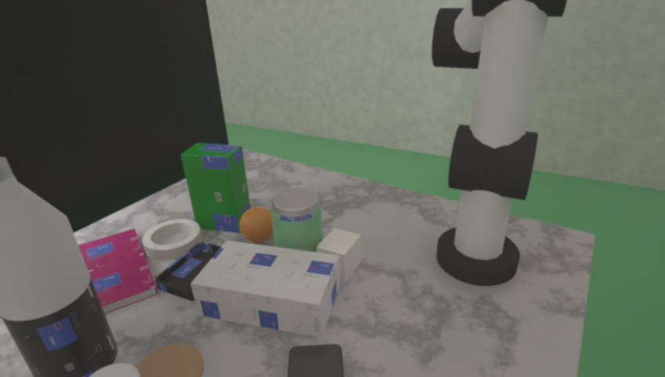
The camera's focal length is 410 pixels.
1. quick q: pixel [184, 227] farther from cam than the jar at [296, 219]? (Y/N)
Y
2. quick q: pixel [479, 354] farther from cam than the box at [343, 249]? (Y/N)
N
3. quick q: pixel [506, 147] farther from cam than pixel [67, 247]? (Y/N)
Y
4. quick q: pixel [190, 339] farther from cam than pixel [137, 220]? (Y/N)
N
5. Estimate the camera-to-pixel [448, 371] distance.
52.9 centimeters
